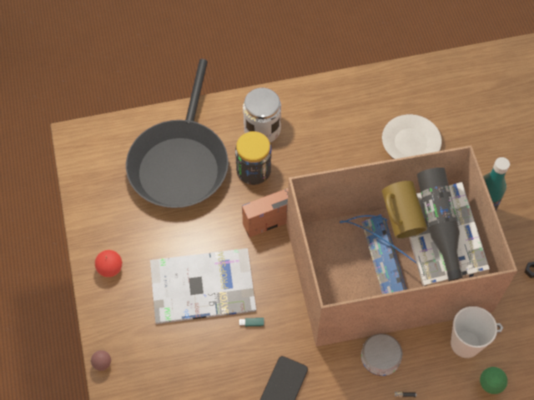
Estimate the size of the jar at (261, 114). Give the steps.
Physical span ≈ 10.7 cm
Opposite edges: (261, 87), (261, 133)
Apparent span = 133 - 87 = 46 px
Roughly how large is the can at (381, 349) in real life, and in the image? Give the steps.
Physical span ≈ 8.9 cm
Opposite edges: (381, 333), (381, 375)
Apparent span = 375 - 333 = 42 px
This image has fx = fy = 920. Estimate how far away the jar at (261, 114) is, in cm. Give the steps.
Depth = focal length * physical span / apparent span = 920 * 10.7 / 46 = 214.0 cm
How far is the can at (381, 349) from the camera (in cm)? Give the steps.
Depth = focal length * physical span / apparent span = 920 * 8.9 / 42 = 195.0 cm
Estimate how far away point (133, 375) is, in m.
1.96
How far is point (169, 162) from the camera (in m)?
2.21
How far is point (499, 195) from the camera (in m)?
2.01
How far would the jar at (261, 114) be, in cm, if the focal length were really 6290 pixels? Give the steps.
Depth = focal length * physical span / apparent span = 6290 * 10.7 / 46 = 1463.1 cm
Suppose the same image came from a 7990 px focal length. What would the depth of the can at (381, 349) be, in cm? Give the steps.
Depth = focal length * physical span / apparent span = 7990 * 8.9 / 42 = 1693.1 cm
